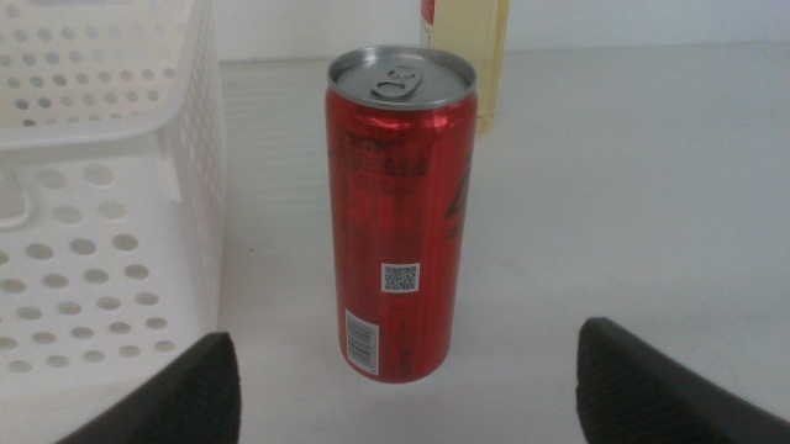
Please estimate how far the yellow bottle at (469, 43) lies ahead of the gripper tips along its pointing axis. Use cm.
34.0 centimetres
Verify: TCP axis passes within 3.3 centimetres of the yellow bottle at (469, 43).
No
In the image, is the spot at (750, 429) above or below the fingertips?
Below
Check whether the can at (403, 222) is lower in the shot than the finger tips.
No
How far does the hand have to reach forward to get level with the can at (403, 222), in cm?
8.7 centimetres
